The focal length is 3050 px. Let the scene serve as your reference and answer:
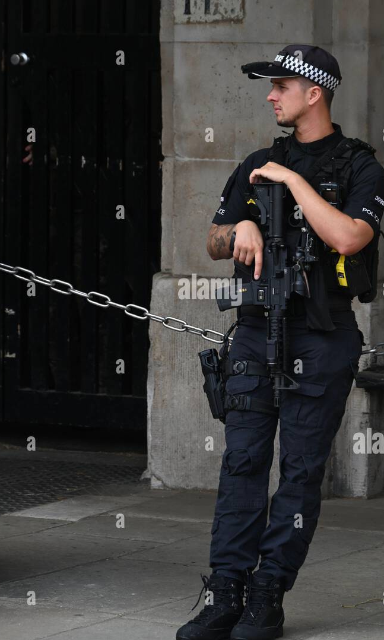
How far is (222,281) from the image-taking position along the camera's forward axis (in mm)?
15648

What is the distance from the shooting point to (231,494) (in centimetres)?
1058

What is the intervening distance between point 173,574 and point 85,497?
324 centimetres

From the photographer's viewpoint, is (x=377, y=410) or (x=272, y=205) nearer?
(x=272, y=205)

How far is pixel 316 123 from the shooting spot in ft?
35.3

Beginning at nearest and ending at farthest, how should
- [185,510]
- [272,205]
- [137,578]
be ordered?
[272,205]
[137,578]
[185,510]

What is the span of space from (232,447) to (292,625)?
0.75m

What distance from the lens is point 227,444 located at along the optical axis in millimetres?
10734

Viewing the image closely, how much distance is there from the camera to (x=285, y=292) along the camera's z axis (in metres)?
10.4

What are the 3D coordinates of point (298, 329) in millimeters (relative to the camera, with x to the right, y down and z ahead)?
(370, 32, 10568)

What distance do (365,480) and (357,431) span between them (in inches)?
10.1

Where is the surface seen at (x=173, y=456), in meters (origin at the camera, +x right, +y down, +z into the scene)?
(-0.10, 0.72, 16.02)

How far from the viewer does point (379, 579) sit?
489 inches

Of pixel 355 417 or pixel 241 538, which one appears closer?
pixel 241 538

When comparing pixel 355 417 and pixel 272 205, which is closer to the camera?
pixel 272 205

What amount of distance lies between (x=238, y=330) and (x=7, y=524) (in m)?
3.97

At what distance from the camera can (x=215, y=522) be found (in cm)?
1067

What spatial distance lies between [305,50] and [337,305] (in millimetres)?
898

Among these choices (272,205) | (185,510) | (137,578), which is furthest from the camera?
(185,510)

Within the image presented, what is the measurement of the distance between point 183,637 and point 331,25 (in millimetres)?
5624

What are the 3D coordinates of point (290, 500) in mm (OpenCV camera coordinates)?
(339, 620, 10483)

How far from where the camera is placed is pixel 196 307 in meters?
15.8

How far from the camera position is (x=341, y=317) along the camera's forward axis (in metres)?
10.7
